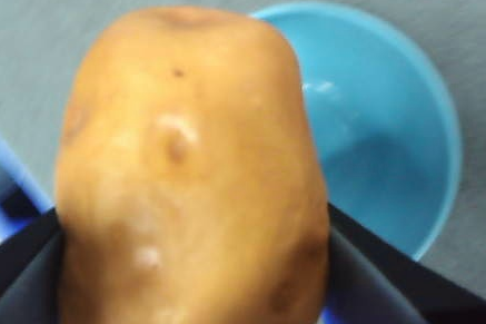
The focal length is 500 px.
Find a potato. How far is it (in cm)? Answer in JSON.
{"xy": [189, 194], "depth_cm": 8.6}
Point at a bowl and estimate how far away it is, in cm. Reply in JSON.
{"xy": [387, 134], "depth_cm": 23.9}
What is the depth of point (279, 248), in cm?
8.9
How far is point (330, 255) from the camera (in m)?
0.111
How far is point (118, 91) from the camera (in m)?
0.095
